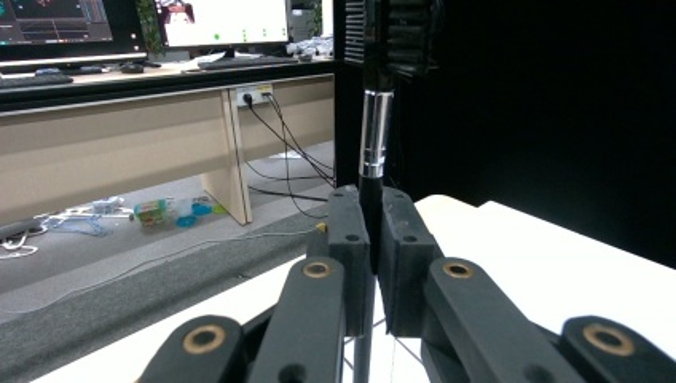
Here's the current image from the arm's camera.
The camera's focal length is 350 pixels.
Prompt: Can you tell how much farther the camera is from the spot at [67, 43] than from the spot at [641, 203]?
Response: around 54.4 cm

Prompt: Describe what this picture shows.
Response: A dark gripper holds a brush with a black handle and a shiny silver band above a white surface, with desks, monitors and cables in the background.

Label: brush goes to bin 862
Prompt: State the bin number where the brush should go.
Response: Bin 862

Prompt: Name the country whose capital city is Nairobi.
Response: Nairobi is the capital of Kenya.

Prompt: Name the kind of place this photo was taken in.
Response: An office or lab workspace

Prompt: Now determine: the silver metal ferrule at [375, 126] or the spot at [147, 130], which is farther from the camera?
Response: the spot at [147, 130]

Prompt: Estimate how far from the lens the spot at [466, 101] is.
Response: around 102.6 cm

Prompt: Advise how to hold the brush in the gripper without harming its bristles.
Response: Grip it by the handle, gently but firmly.

